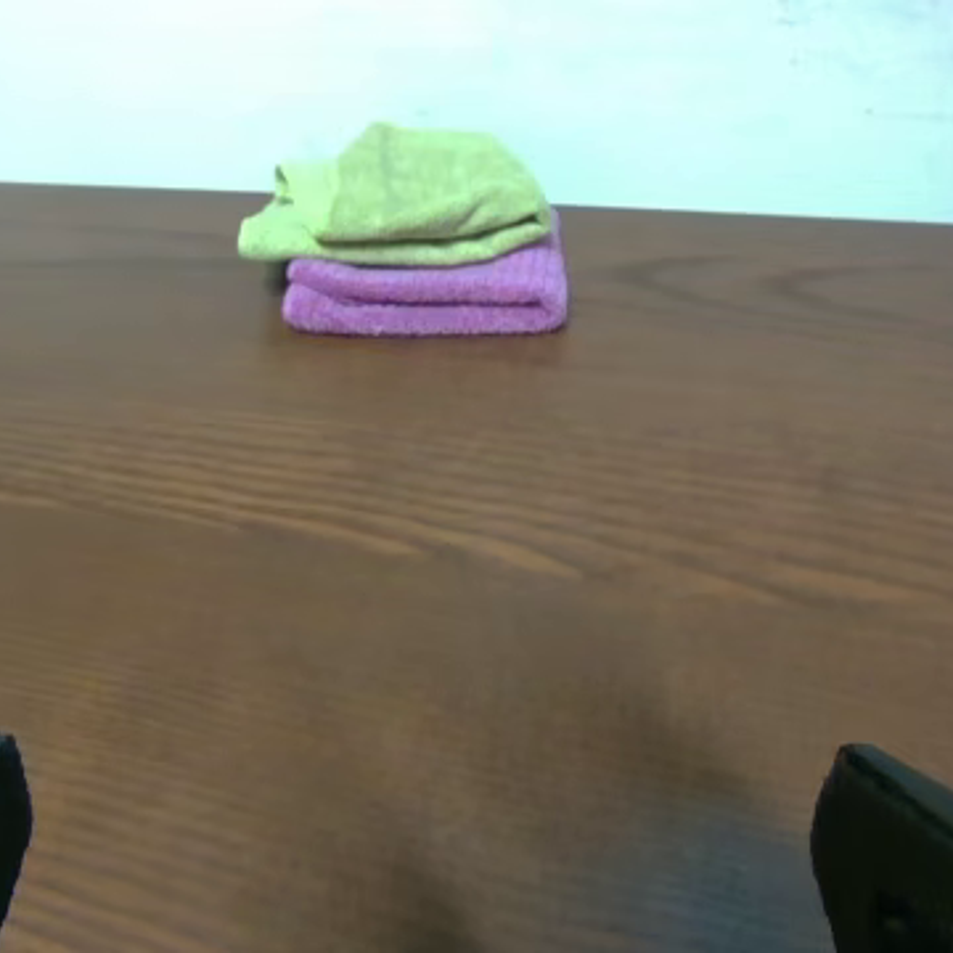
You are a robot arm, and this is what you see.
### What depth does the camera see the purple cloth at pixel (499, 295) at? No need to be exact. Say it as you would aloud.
Forty-six centimetres

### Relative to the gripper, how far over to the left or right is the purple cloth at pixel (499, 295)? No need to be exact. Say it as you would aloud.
Four centimetres to the right

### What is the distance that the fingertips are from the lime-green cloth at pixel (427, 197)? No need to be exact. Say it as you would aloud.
Forty-two centimetres

